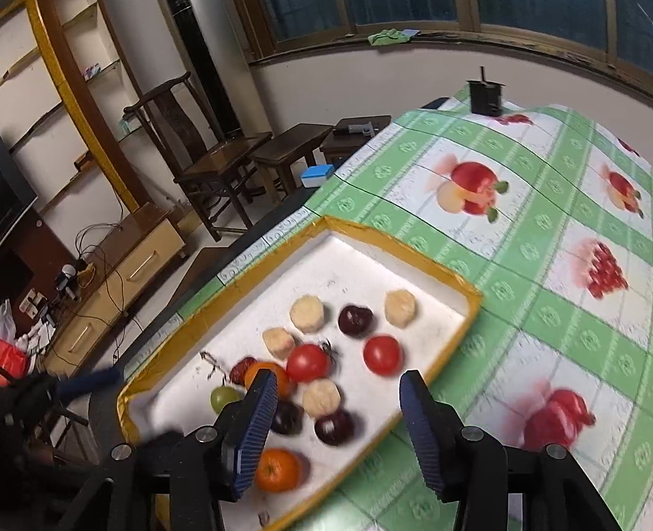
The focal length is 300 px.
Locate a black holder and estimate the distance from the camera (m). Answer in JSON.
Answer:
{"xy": [485, 93], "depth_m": 0.386}

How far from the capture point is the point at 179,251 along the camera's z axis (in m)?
1.628

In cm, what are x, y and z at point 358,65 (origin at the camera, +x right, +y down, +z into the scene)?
(14.9, -101.5, 127.3)

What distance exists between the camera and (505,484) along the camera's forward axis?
1.82 inches

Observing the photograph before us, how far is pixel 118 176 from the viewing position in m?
1.453

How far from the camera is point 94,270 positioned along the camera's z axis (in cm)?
136.2

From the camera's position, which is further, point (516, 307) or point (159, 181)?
point (159, 181)

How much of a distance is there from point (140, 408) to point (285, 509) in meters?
0.181

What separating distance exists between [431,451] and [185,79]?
179.6cm

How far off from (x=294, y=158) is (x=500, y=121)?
1.023 m

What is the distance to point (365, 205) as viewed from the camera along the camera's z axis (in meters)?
0.344

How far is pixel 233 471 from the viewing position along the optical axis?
58 millimetres

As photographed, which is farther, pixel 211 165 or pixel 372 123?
pixel 211 165

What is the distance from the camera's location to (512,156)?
32.1 centimetres

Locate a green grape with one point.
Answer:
(224,397)

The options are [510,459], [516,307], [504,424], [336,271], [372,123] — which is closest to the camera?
[510,459]

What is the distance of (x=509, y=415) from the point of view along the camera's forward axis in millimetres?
173

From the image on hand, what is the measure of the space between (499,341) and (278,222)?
0.296 m

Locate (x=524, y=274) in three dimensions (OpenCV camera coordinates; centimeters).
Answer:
(19.6, 0.4, 25.2)
